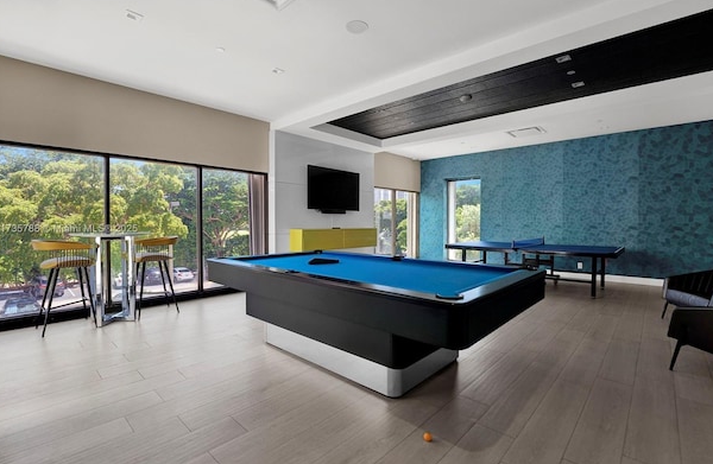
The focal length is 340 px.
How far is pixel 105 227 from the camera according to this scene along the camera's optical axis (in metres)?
4.47

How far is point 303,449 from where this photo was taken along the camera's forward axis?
5.95 feet

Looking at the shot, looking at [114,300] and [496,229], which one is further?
[496,229]

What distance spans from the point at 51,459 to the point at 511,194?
27.3 feet

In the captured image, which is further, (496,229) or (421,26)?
(496,229)

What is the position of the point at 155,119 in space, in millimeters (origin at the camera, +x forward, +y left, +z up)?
(4873, 2821, 1587)

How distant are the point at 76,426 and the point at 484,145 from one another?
25.9 feet

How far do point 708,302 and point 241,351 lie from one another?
4.53 meters

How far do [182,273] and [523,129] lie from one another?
6.35 meters

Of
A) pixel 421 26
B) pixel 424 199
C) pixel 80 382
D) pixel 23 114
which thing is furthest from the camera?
pixel 424 199

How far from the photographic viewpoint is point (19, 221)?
4.03 metres

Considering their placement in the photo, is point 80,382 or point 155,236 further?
point 155,236

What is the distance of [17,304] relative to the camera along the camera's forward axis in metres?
4.06

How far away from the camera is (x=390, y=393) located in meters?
2.32

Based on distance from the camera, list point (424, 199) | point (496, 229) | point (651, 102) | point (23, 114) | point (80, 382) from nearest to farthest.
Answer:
point (80, 382), point (23, 114), point (651, 102), point (496, 229), point (424, 199)

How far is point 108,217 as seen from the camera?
15.1 ft

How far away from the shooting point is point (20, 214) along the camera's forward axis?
4.03m

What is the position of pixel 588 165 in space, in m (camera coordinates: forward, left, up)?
(6.82, -4.74, 1.36)

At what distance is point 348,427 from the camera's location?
6.53 ft

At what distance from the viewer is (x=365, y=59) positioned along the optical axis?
3.82 m

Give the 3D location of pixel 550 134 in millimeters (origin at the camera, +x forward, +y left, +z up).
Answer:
(6647, -3851, 1931)

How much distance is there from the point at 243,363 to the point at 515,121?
17.6ft

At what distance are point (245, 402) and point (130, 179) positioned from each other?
3.94m
